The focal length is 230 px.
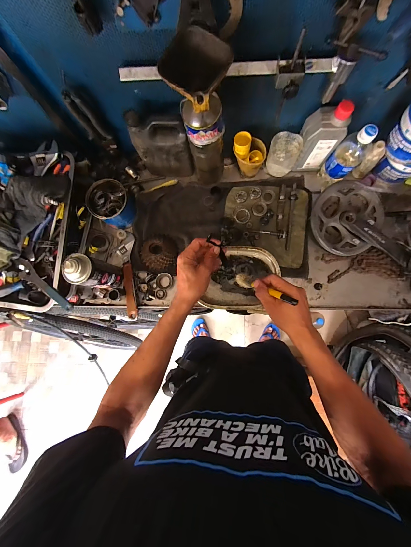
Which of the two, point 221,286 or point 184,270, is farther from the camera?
point 221,286

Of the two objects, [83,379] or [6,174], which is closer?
[6,174]

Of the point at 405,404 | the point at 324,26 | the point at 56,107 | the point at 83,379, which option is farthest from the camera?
the point at 83,379

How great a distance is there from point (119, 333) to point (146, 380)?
104.0 cm

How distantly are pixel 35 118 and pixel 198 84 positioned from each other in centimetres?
40.9

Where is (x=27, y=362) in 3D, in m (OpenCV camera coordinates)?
(-1.153, 0.579, 1.466)

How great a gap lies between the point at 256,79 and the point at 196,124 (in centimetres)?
18.3

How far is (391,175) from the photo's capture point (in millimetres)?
560

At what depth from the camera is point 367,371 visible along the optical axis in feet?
4.129

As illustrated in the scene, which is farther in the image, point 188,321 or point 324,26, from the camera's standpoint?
point 188,321

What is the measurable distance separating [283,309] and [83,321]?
1100 millimetres

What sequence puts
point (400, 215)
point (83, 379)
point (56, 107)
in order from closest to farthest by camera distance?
point (56, 107)
point (400, 215)
point (83, 379)

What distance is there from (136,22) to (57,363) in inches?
66.53

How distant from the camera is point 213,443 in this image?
23.5 cm

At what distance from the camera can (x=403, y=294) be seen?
54.7 centimetres

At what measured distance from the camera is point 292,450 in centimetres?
22.4

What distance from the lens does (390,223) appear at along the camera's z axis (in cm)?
58.0

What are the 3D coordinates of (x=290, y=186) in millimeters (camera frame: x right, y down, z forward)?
(224, -230, 597)

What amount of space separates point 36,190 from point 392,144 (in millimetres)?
774

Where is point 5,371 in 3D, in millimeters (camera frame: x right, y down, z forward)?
(-1309, 644, 1479)

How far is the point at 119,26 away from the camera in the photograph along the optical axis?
334 millimetres

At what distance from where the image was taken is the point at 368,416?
0.340m

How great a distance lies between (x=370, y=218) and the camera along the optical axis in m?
0.563
